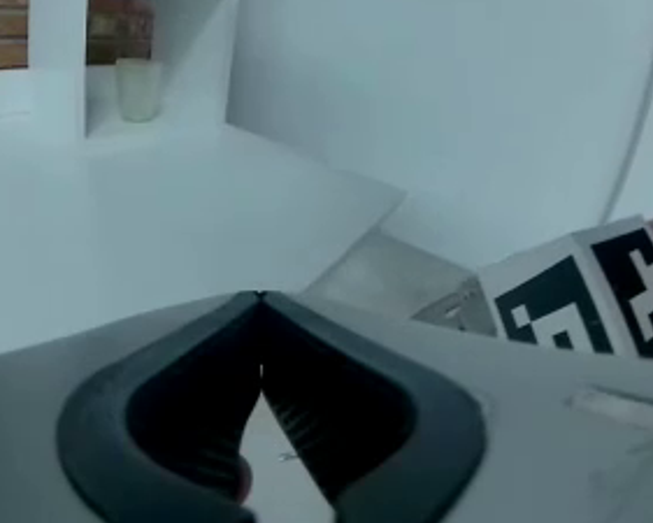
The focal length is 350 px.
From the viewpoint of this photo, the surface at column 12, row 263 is 220mm away.
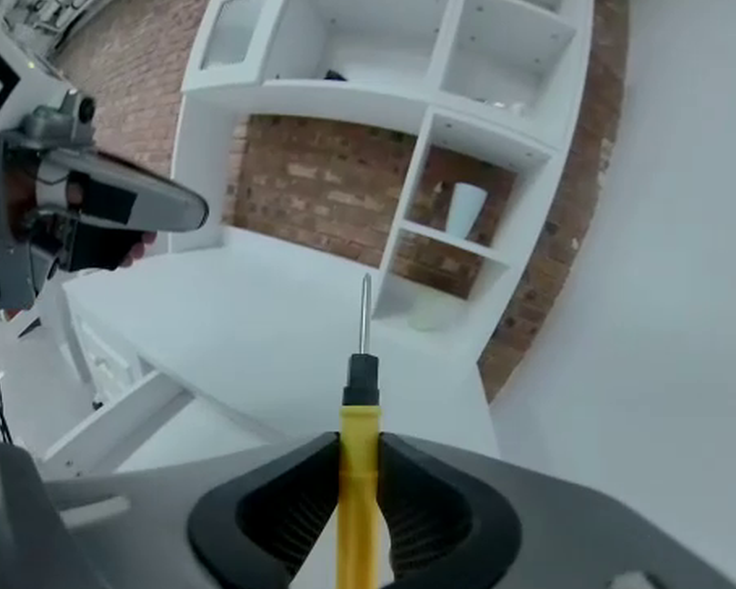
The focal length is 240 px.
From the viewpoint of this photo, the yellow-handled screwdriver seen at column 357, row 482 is 94mm away.
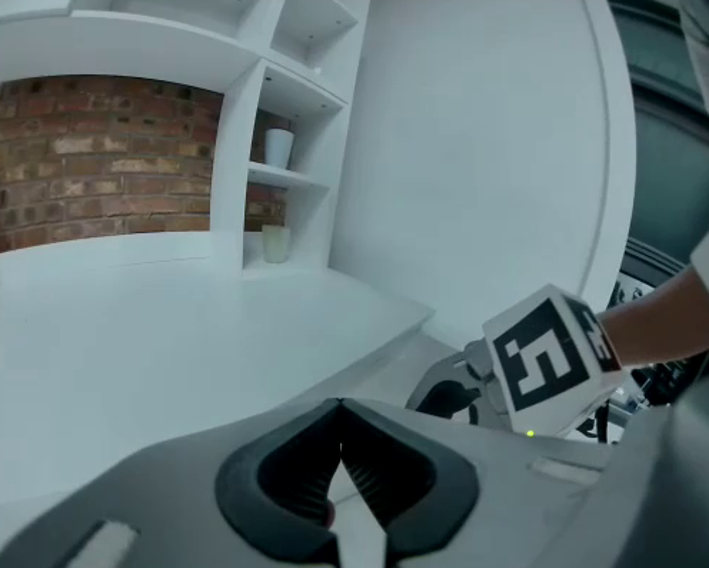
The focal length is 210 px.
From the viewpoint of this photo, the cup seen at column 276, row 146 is 523mm away.
